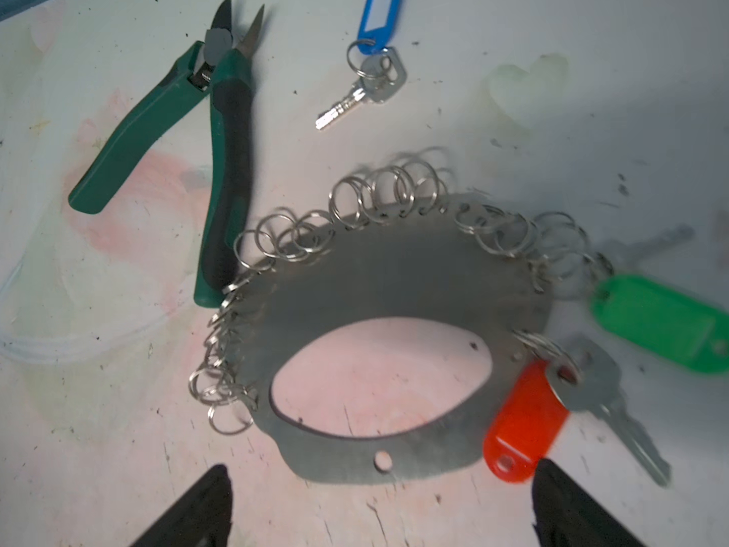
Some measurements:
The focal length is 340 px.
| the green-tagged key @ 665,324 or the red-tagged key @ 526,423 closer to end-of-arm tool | red-tagged key |
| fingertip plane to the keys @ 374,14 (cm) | 16.5 |
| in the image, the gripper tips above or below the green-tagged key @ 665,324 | below |
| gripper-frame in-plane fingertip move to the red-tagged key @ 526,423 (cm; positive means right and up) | 6.1, -2.0 |
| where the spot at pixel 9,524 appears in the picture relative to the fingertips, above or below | below |
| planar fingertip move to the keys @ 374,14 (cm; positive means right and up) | 0.1, 12.6 |
